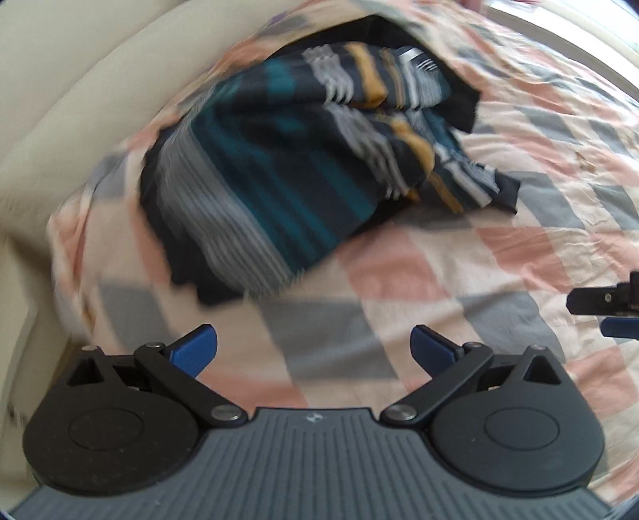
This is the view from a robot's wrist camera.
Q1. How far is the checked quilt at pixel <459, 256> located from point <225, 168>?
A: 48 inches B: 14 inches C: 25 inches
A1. B

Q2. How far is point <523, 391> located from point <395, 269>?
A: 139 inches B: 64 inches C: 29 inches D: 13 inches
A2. D

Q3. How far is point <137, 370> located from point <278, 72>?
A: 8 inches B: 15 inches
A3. B

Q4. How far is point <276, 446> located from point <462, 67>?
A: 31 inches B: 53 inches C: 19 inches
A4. A

